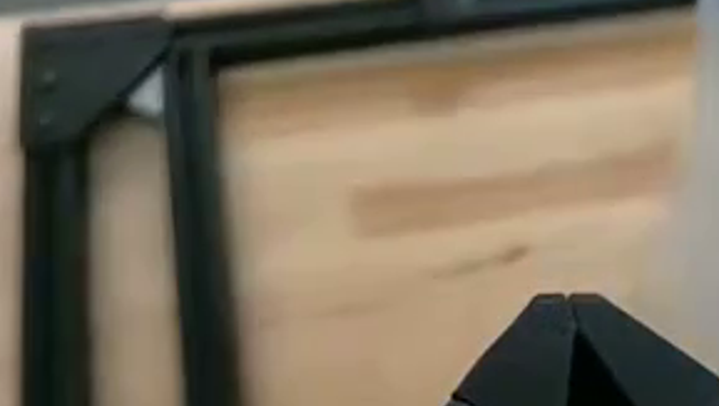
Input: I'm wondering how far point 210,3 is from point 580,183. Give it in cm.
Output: 19.1
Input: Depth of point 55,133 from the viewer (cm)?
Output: 35.4
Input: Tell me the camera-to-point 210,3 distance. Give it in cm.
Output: 39.1
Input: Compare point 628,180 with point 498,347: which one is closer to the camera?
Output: point 498,347
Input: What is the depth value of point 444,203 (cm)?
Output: 35.4
